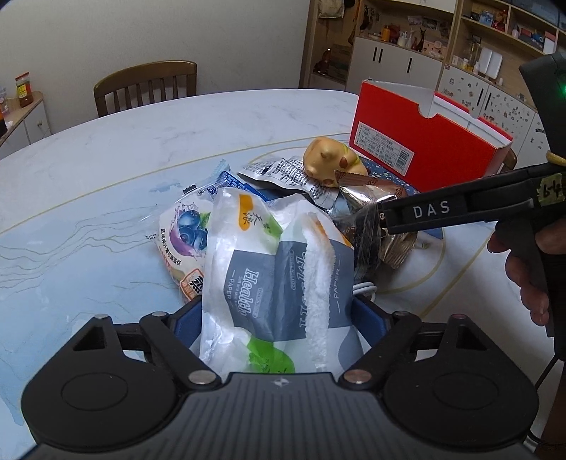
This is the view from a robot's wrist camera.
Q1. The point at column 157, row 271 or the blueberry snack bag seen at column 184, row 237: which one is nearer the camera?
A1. the blueberry snack bag seen at column 184, row 237

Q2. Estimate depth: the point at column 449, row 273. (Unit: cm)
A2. 21.7 centimeters

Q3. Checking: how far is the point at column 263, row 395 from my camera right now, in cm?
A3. 5.4 centimeters

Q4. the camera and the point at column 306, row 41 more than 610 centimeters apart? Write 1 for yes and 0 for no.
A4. 0

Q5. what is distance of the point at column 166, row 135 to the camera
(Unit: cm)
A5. 36.0 centimeters

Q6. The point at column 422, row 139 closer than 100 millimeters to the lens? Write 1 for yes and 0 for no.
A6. 0

